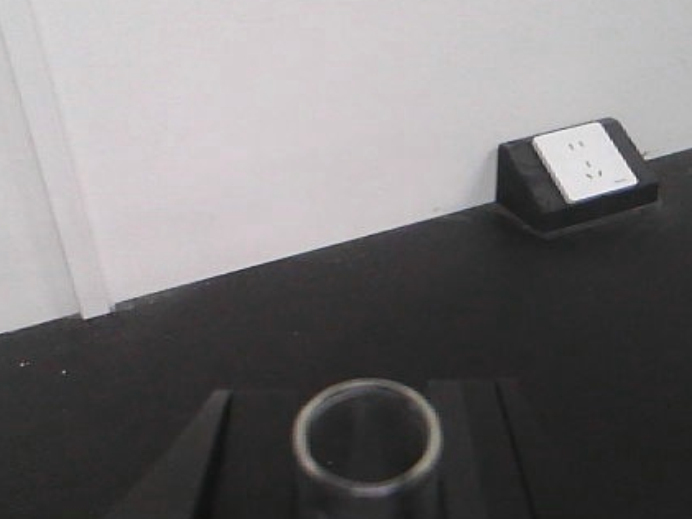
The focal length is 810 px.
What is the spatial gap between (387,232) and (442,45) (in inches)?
7.73

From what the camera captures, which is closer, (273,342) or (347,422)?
(347,422)

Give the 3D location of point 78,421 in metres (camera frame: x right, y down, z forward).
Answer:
(-0.202, 0.122, 0.622)

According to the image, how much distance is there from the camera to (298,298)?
74.6 cm

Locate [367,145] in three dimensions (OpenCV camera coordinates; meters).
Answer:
(0.021, -0.112, 0.791)

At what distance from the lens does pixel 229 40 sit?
69.3 centimetres

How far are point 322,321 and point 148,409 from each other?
167 mm

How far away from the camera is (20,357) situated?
70.0 cm

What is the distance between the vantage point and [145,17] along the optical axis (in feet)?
2.16

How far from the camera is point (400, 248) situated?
808 mm

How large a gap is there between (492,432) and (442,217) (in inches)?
30.00

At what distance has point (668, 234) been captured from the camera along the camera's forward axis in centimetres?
79.7

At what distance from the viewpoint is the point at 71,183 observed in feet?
2.27

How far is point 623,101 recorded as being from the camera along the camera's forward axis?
0.89 m

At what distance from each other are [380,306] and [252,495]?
0.63 meters

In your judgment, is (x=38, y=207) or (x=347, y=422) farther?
(x=38, y=207)

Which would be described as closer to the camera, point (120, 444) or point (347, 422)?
point (347, 422)
